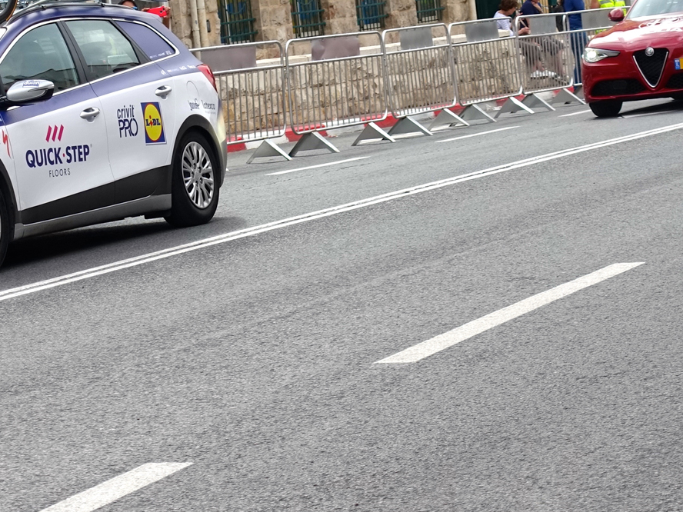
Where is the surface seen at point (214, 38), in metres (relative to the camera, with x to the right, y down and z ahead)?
(-2.02, -3.47, 29.72)

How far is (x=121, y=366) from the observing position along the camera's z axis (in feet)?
24.9

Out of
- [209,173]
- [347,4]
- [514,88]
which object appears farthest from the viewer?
[347,4]

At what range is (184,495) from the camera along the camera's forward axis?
17.6 ft

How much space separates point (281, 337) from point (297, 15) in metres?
24.4

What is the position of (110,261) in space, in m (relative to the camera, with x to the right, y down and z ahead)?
(-1.42, 0.03, 11.45)

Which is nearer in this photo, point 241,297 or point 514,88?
point 241,297

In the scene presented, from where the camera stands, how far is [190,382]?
23.3 feet

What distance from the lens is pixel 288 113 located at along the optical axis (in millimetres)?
21004

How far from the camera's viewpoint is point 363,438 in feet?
19.4

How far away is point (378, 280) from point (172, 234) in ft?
11.9

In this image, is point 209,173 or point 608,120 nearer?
point 209,173

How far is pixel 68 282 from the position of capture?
1055cm

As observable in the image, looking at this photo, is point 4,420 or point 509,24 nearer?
point 4,420

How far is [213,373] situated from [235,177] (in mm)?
10570

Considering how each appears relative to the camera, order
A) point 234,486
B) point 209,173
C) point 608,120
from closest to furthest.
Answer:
point 234,486
point 209,173
point 608,120

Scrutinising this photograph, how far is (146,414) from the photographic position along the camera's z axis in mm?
6560

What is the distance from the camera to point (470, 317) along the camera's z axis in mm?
8090

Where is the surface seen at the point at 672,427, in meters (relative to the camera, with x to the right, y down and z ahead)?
(1.02, 0.53, 5.76)

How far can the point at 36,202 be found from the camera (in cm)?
1150

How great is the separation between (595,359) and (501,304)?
4.77 feet

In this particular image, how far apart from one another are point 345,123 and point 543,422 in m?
15.9

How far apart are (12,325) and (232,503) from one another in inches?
157
